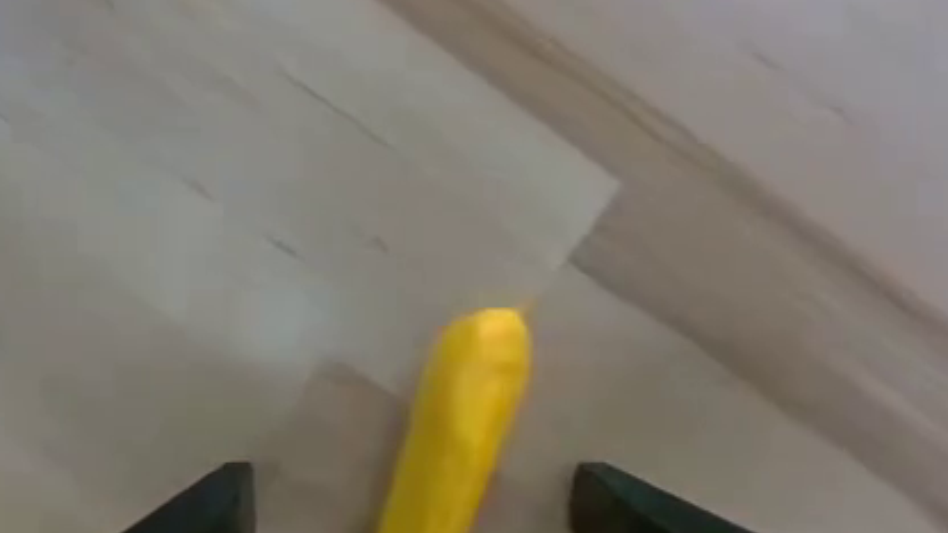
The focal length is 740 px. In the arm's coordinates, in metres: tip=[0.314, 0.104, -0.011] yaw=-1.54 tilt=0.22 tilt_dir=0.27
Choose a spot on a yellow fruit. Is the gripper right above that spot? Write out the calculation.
Yellow fruit: pixel (472, 383)
Spot straight below the gripper: (438, 494)
Gap right in the picture ≈ 0.004 m
Gap up in the picture ≈ 0.019 m
Picture right, in the arm's axes = (cos(yaw), sin(yaw)) = (cos(-1.54), sin(-1.54)) = (0.031, -1.000)
Picture up, in the arm's axes = (-sin(yaw), cos(yaw)) = (1.000, 0.031)
Move = gap right × picture right + gap up × picture up = 0.004 × (0.031, -1.000) + 0.019 × (1.000, 0.031) = (0.019, -0.003) m
New position = tip + move = (0.314, 0.104) + (0.019, -0.003) = (0.333, 0.101) m
Length of the move = √(0.019² + (-0.003)²) = 0.019 m
Lined up (within 0.02 m)? 0.019 < 0.02, so yes
